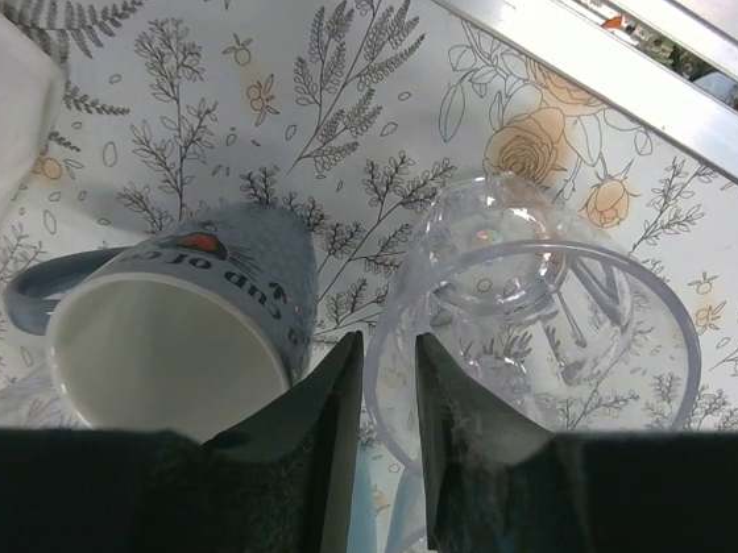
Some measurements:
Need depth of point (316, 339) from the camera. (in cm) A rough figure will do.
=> 24 cm
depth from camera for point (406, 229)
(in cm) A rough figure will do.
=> 21 cm
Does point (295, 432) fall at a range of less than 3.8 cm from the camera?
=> no
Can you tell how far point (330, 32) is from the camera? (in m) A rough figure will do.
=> 0.18 m
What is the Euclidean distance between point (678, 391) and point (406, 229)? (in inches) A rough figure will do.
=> 6 in
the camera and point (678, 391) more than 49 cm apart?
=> no
